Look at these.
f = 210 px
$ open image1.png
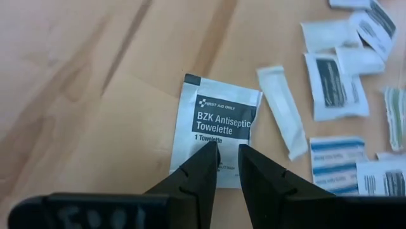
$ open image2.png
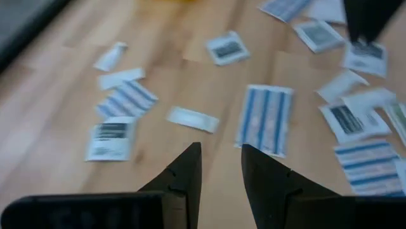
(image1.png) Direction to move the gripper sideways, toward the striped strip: right.
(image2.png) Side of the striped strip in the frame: right.
